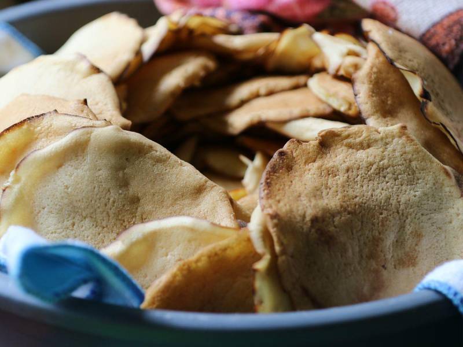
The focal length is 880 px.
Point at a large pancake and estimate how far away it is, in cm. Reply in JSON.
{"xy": [231, 95], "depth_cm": 65.2}
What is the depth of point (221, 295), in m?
0.48
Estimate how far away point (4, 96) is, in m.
0.62
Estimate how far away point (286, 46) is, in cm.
65.5
